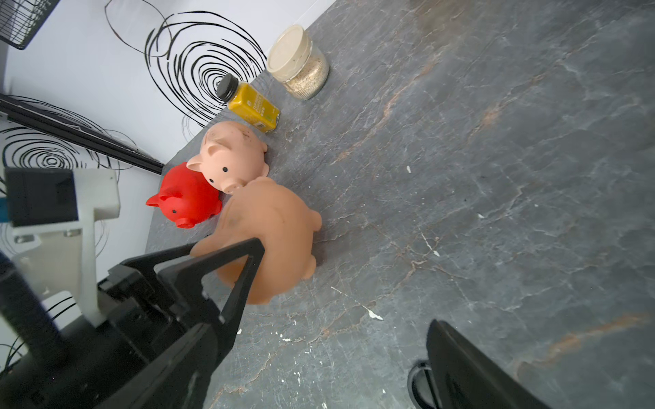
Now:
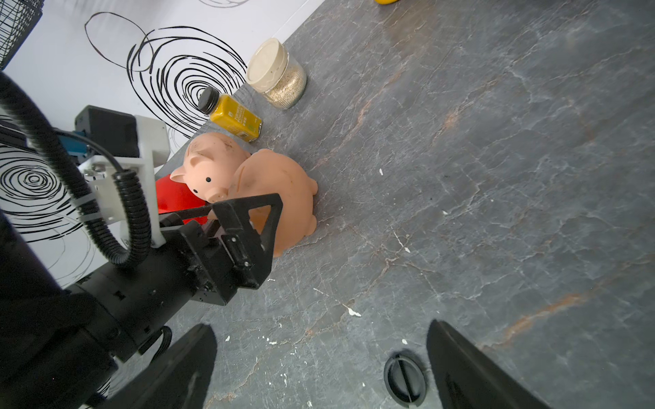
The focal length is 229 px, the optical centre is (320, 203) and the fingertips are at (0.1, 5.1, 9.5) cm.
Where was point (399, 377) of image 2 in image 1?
[425, 387]
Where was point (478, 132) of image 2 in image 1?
[521, 130]
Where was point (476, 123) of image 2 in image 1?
[519, 120]
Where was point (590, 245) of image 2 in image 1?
[653, 260]
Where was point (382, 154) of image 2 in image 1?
[410, 150]
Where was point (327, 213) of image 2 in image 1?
[347, 209]
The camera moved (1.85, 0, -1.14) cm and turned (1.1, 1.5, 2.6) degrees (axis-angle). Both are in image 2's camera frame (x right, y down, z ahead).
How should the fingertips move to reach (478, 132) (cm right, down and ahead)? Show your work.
Same point in image 1: (521, 130)
Lens distortion: small
With the camera's turn undone = (521, 130) rotated by (-1.1, -1.5, -2.6) degrees = (506, 128)
Parallax in x = 506 - 478 = 28 px
Pixels from centre = 506 - 320 = 186 px
Depth = (focal length · move right - pixels from centre · move ahead) / parallax = (229 · 1.85 - 186 · (-1.14)) / 28 = (423.65 - (-212.04)) / 28 = 635.69 / 28 = 22.7 cm
Right of the camera ≈ 15.6 cm
Down from the camera ≈ -6.6 cm
From the fingertips = (right, down, depth) - fingertips = (15.6, -6.6, 22.7) - (0.1, 5.1, 9.5) = (15.5, -11.7, 13.2) cm
Between the fingers? no
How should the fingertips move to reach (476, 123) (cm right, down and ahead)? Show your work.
Same point in image 1: (519, 120)
Lens distortion: small
With the camera's turn undone = (519, 120) rotated by (-1.1, -1.5, -2.6) degrees = (504, 118)
Parallax in x = 504 - 476 = 28 px
Pixels from centre = 504 - 320 = 184 px
Depth = (focal length · move right - pixels from centre · move ahead) / parallax = (229 · 1.85 - 184 · (-1.14)) / 28 = (423.65 - (-209.76)) / 28 = 633.41 / 28 = 22.6 cm
Right of the camera ≈ 15.4 cm
Down from the camera ≈ -7.4 cm
From the fingertips = (right, down, depth) - fingertips = (15.4, -7.4, 22.6) - (0.1, 5.1, 9.5) = (15.3, -12.5, 13.1) cm
Between the fingers? no
